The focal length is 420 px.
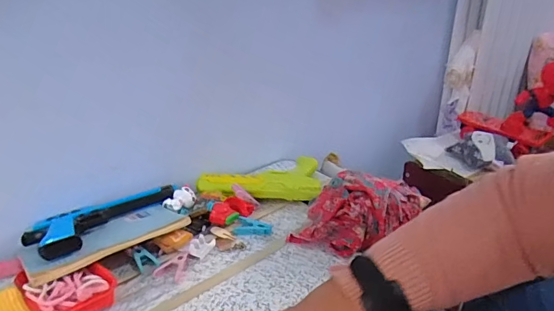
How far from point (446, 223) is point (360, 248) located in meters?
0.200

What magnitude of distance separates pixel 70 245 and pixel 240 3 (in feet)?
2.209

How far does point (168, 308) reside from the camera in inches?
19.15

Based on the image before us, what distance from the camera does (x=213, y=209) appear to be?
2.023 ft

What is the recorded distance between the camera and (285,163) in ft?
2.703

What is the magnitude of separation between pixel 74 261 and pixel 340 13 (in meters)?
0.733

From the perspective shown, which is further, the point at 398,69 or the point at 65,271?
the point at 398,69

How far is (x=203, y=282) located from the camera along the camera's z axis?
523mm

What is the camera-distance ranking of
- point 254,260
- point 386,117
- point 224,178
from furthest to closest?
1. point 386,117
2. point 224,178
3. point 254,260

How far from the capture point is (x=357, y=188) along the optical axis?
585 millimetres

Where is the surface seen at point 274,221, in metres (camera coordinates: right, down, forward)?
(-0.004, 0.102, 0.645)

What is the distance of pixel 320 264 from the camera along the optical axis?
1.834 ft

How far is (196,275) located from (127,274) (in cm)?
8.9

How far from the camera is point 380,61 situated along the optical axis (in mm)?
1087

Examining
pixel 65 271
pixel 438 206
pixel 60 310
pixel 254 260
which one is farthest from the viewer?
pixel 254 260

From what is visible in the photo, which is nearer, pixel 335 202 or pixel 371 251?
pixel 371 251

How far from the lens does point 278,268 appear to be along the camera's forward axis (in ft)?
1.821

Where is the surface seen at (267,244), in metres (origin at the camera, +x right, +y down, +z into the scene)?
(-0.013, 0.128, 0.602)

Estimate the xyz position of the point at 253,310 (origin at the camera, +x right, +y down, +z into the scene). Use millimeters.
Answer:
(-27, 180, 487)

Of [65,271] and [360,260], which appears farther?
[65,271]

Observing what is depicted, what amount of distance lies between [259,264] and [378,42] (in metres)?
0.693

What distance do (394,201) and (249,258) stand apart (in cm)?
21.0

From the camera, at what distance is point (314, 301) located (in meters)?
0.372
